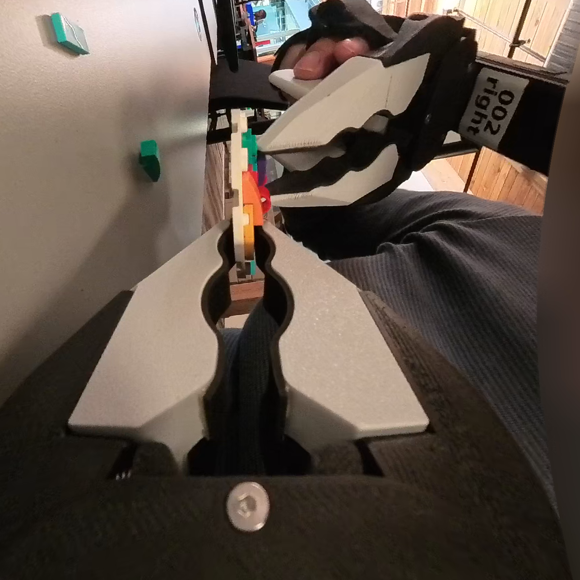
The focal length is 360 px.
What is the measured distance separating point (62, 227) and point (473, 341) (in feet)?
0.816

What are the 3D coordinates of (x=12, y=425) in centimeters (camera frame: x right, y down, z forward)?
(-4.9, 2.3, 6.1)

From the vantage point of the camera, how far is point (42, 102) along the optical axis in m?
0.090

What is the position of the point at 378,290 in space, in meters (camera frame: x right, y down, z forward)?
(0.071, -0.002, 0.313)

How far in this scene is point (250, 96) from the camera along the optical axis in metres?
0.952

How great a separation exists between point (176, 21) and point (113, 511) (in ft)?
1.204

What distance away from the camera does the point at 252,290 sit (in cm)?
166.3

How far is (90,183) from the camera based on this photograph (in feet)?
0.368

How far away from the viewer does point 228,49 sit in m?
0.811

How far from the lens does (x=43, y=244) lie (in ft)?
0.279

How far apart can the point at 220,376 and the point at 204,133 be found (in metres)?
0.350

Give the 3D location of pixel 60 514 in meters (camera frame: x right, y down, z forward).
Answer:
(-0.031, 0.030, 0.049)

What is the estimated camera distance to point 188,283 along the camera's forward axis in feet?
0.313

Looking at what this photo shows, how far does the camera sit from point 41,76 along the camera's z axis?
9.0 cm

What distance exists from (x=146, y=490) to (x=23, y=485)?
0.067 feet

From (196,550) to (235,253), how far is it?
0.081 metres

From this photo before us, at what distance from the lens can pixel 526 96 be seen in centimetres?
19.6
